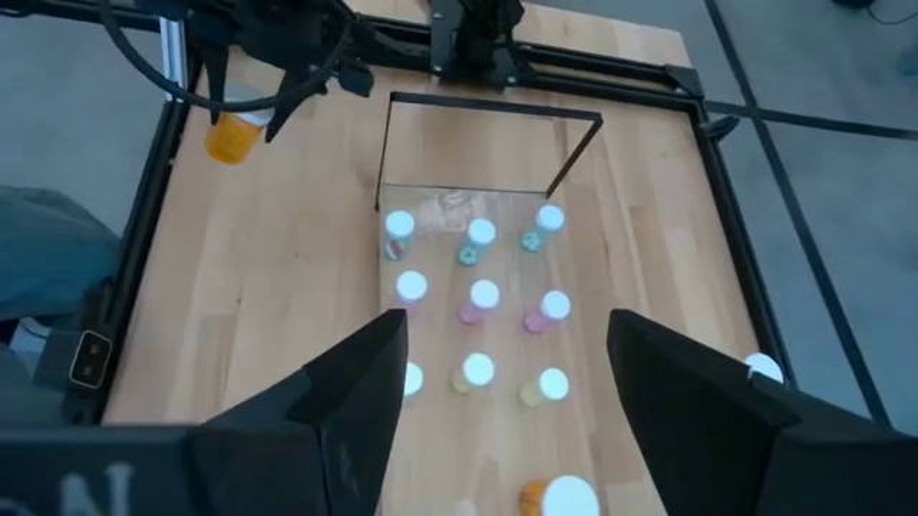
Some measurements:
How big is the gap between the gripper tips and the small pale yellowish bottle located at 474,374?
Close to 11.4 in.
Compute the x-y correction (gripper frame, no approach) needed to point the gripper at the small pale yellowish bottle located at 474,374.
You'd move 0.1 in right and 6.7 in down.
